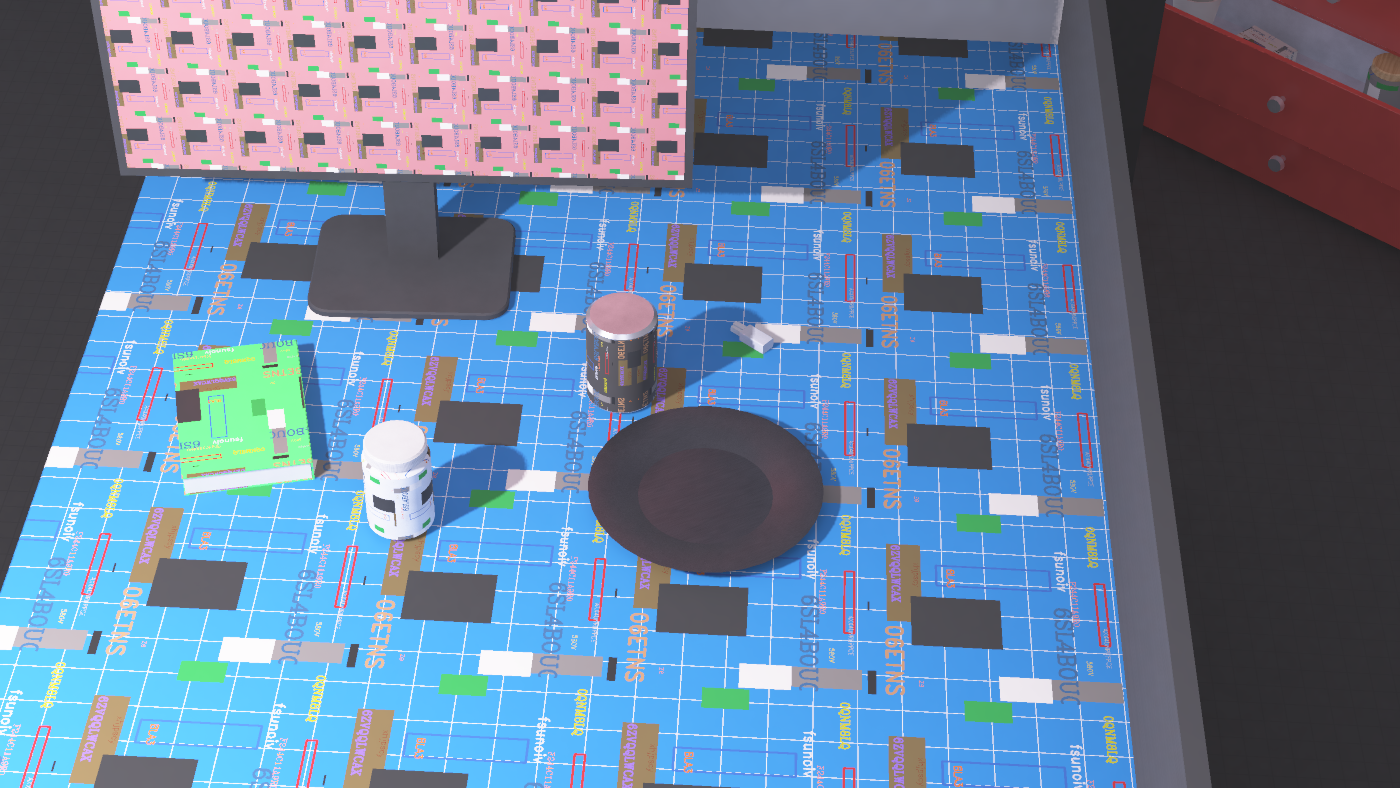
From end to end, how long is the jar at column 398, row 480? 0.12 m
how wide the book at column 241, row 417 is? 0.13 m
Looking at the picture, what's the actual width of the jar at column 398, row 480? 0.07 m
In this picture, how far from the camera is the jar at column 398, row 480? 2.35 m
